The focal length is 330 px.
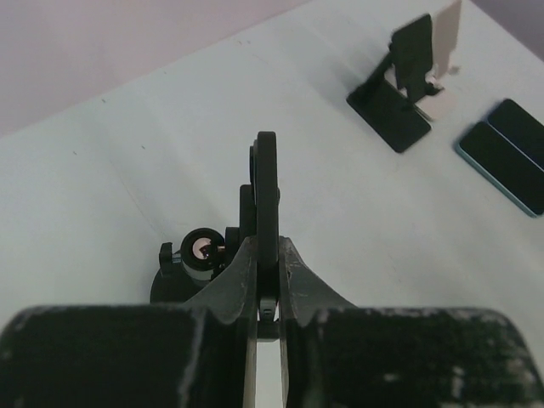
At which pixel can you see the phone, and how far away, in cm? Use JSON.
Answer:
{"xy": [267, 178], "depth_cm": 12.5}

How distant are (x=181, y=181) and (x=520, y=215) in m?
0.451

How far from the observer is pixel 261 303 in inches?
4.45

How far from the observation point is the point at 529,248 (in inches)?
16.86

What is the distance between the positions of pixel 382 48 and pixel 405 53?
0.589 ft

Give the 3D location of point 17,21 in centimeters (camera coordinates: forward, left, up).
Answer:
(31.1, 24.3, 17.5)

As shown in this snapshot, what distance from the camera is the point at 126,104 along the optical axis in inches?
17.17

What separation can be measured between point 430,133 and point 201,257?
42.0cm

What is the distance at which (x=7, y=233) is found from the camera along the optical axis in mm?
355

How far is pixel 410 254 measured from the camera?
1.326 feet

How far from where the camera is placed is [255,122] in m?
0.450

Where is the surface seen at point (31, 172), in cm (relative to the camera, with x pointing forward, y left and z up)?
(38.4, 28.5, 4.0)

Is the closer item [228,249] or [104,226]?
[228,249]

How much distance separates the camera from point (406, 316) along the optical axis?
34 millimetres

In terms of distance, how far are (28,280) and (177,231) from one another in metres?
0.156

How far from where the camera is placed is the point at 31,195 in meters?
0.374

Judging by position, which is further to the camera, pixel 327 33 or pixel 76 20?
pixel 327 33

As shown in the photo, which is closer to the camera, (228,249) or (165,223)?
(228,249)
